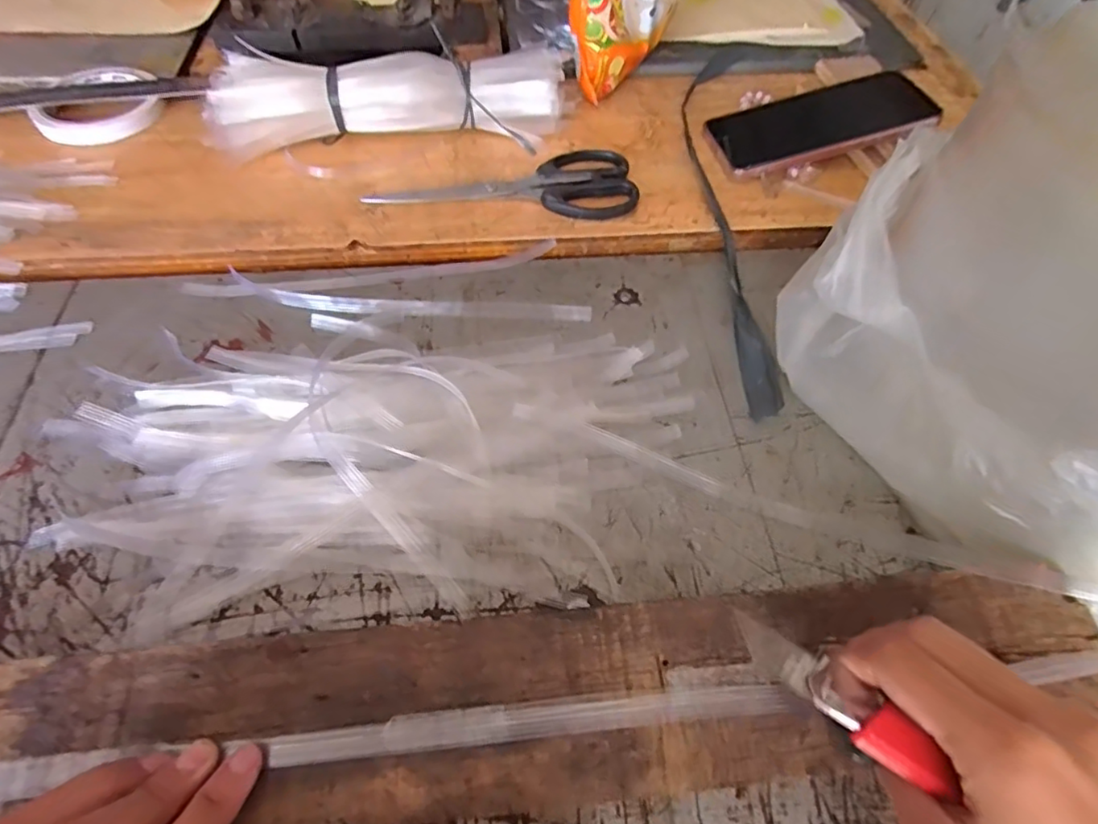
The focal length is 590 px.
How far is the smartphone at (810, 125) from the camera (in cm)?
46.9
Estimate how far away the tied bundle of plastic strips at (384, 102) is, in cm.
45.9
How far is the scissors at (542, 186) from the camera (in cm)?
44.7
